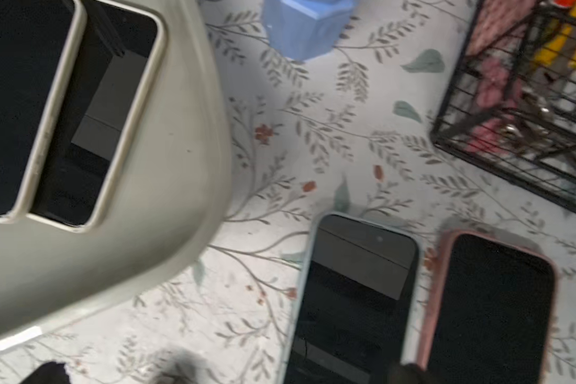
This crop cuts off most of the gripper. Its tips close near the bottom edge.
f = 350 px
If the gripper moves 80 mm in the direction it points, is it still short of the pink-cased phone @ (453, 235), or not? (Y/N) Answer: Y
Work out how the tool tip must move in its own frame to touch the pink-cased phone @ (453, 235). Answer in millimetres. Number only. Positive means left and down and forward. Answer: -145, 48, 137
